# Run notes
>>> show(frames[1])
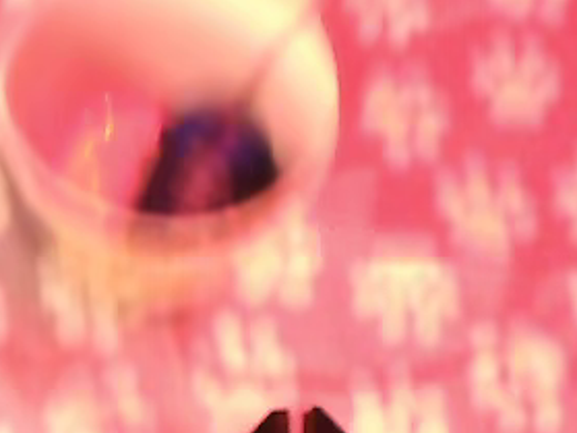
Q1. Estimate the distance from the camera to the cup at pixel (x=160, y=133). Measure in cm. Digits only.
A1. 28.4

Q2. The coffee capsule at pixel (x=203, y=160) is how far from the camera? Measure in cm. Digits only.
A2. 26.7

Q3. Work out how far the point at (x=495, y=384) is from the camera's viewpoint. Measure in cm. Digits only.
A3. 29.6

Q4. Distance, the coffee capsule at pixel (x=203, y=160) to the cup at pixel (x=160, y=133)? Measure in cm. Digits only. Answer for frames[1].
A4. 2.4

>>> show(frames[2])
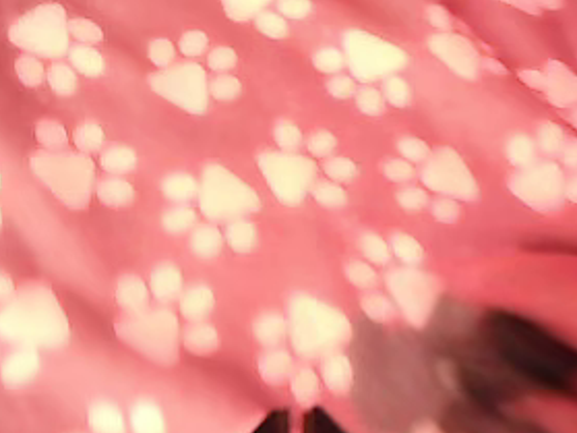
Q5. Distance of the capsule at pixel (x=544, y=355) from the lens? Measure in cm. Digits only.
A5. 28.6

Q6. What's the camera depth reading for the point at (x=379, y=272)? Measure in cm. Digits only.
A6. 29.8

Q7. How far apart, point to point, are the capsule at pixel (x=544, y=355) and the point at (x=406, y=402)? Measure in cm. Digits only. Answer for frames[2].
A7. 4.5

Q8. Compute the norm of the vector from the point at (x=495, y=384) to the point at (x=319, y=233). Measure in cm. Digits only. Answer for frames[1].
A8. 7.3

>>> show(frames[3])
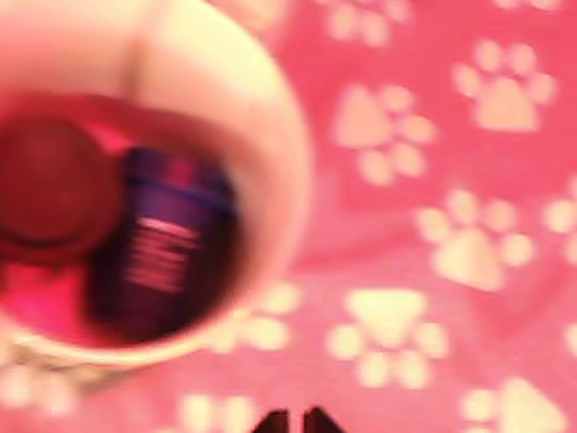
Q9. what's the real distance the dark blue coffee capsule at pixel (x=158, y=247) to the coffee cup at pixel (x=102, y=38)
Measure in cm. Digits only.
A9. 5.2

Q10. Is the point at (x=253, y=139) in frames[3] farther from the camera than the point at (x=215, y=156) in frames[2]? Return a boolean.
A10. false

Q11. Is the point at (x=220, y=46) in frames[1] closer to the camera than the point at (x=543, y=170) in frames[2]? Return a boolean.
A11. true

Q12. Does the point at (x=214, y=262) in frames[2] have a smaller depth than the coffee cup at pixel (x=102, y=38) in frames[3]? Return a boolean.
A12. false

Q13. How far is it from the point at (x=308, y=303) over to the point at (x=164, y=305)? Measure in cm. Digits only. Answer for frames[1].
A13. 4.6

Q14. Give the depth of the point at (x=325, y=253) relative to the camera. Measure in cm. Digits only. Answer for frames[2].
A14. 29.5

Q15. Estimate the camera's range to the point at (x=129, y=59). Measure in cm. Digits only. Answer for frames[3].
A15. 21.8

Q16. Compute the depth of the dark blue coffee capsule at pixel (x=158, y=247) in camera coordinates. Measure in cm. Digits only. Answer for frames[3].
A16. 22.6

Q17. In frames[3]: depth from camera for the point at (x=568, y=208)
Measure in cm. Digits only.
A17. 29.5

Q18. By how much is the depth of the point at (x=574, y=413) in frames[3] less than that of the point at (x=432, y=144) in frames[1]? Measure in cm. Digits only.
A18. 4.2

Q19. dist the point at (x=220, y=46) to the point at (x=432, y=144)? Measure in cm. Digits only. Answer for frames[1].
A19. 9.7

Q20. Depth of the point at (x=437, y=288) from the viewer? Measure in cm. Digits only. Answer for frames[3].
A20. 27.9

